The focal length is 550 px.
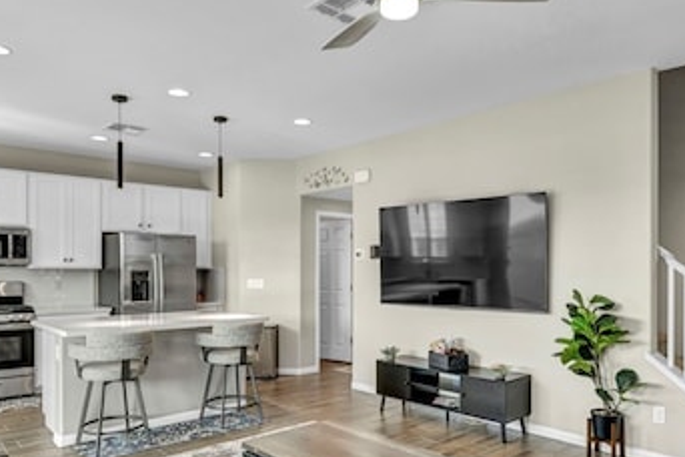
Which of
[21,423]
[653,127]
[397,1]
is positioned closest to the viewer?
[397,1]

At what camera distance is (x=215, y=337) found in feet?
14.4

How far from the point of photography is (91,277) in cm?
671

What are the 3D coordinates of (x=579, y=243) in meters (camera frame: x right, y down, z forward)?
(1.82, 0.13, 4.13)

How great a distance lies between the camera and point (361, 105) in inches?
185

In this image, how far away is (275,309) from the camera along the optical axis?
22.5ft

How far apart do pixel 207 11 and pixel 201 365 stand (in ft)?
9.91

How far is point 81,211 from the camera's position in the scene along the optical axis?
6.43 metres

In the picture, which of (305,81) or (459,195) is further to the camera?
(459,195)

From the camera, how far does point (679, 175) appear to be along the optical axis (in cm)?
455

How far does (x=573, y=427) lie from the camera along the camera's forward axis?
403cm

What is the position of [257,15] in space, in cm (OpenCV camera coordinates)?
(-46, -114, 310)

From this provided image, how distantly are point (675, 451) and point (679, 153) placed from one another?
2.45 meters

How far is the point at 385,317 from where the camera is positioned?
221 inches

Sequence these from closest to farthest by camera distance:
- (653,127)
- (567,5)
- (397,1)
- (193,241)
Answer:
(397,1) < (567,5) < (653,127) < (193,241)

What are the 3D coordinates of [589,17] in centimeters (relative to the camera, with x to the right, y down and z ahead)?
(136, -114, 306)

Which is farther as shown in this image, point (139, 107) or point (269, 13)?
point (139, 107)

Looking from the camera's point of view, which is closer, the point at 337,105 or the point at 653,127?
the point at 653,127

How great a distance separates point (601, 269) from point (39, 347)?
547 centimetres

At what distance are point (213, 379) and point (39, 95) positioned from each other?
278 centimetres

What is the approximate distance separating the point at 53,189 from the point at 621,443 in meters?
6.10

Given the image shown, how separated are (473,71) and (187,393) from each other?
350 centimetres

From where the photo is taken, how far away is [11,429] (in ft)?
14.6
